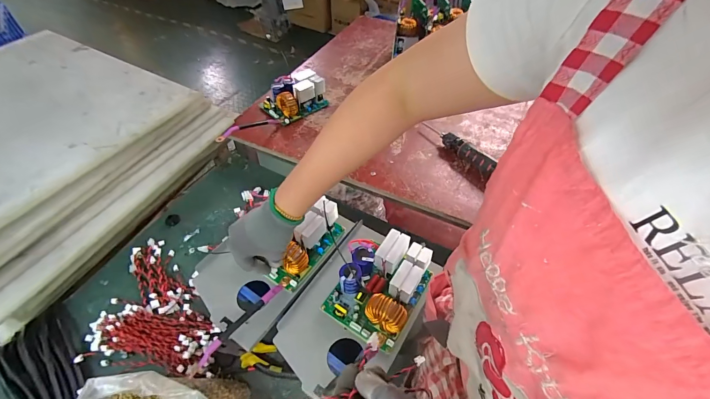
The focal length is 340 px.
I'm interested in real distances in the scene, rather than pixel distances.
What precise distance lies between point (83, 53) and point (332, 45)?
68.3 centimetres

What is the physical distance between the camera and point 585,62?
7.59 inches

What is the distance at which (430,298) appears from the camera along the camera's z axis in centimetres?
47.4

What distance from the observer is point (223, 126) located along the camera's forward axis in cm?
84.2

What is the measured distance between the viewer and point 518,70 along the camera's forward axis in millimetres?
261

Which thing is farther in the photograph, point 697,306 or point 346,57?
point 346,57

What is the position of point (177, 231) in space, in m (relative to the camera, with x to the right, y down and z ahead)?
(-0.377, 0.067, 0.725)

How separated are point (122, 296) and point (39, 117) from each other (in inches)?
16.93

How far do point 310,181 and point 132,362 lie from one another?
0.438 metres

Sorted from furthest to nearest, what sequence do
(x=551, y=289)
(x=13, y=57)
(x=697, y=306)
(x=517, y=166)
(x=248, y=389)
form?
1. (x=13, y=57)
2. (x=248, y=389)
3. (x=517, y=166)
4. (x=551, y=289)
5. (x=697, y=306)

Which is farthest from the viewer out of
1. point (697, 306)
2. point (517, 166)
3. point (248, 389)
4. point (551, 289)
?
point (248, 389)

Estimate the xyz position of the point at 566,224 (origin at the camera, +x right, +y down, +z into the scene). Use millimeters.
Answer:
(121, 14, 195)

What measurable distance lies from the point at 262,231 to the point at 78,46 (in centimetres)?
85.8

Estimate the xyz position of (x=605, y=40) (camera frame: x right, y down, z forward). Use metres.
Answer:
(0.136, -0.086, 0.185)

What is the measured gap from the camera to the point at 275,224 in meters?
0.437

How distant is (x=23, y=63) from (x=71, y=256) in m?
0.587

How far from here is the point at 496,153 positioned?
0.808 meters

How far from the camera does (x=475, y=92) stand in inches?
13.21

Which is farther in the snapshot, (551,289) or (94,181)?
(94,181)

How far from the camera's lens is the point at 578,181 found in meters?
0.192

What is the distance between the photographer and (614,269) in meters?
0.171

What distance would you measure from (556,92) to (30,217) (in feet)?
2.590

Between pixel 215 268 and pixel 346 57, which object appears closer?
pixel 215 268
